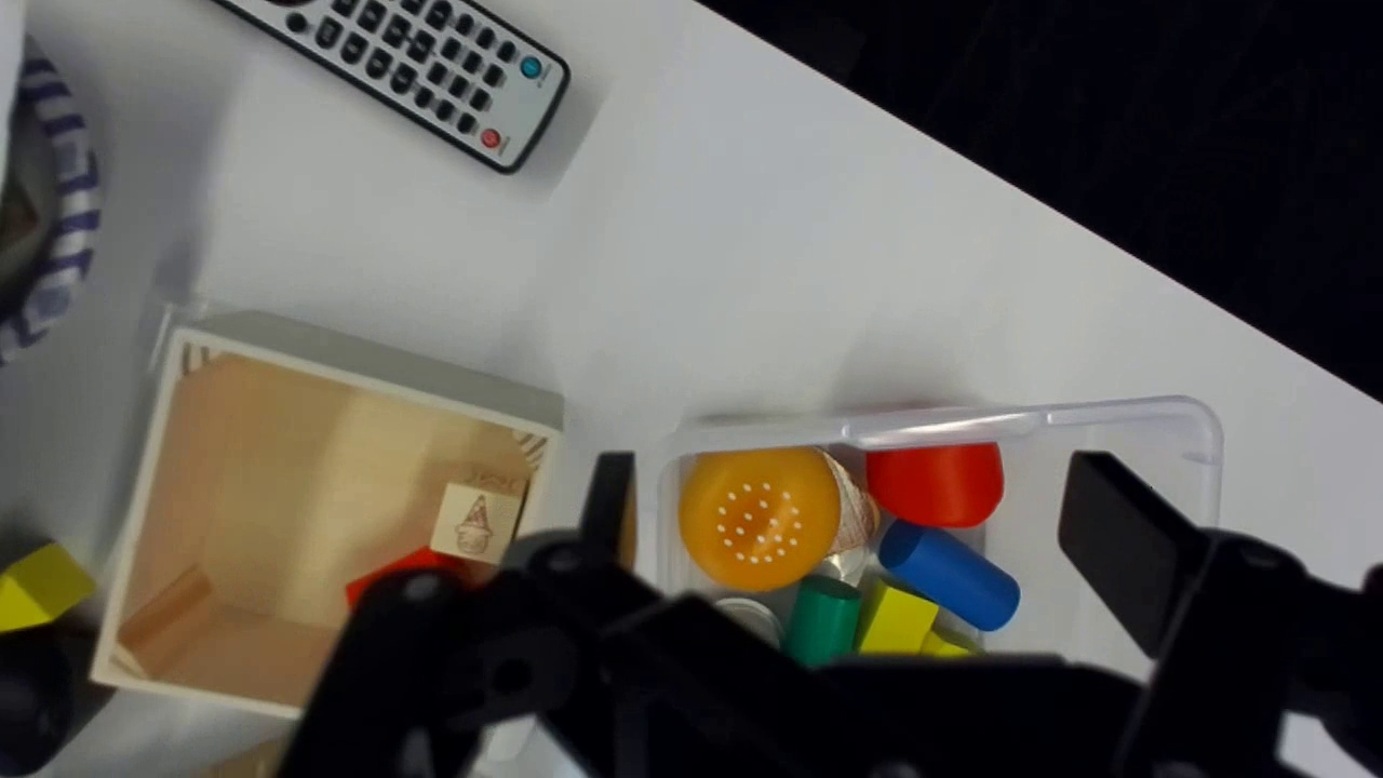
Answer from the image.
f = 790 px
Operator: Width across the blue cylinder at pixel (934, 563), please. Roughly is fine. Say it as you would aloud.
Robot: one inch
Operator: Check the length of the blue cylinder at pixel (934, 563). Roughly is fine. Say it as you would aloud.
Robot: three inches
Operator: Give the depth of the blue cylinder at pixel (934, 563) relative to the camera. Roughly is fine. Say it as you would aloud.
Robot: fourteen inches
